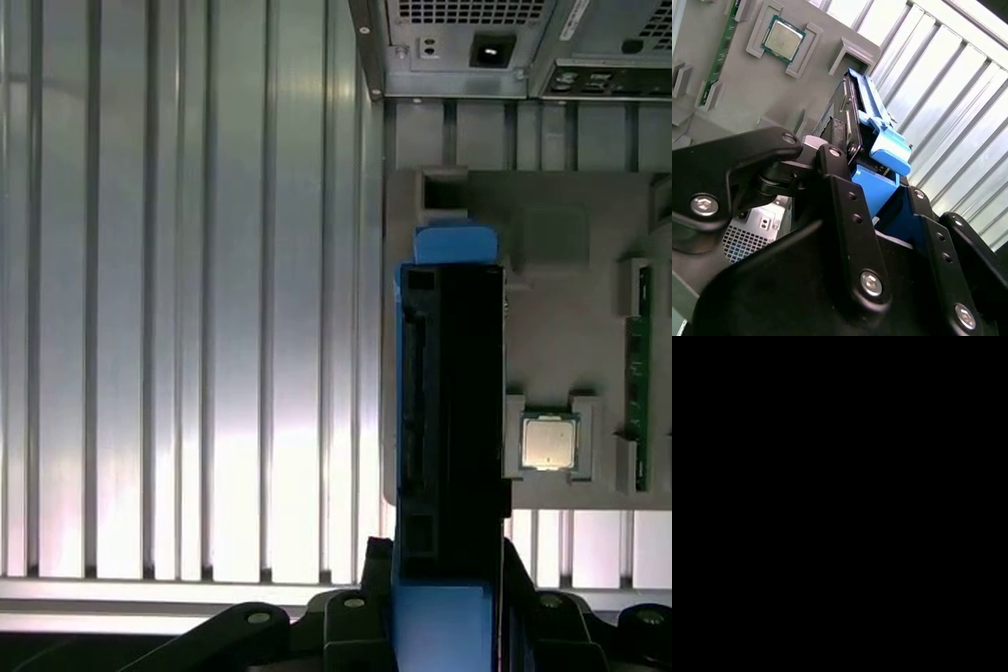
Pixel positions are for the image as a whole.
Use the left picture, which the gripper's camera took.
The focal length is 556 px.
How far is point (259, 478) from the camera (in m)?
0.369
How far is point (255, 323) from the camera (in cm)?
36.6
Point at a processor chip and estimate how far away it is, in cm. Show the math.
Position in the image: (549, 443)
Edge pixels: (547, 469), (550, 415)
Size in pixels = sqrt((550 - 547)^2 + (469 - 415)^2) = 54 px
Real size ≈ 3.4 cm
Depth = focal length * real size / size in pixels = 556 * 3.4 / 54 = 35.0 cm
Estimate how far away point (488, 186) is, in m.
0.355
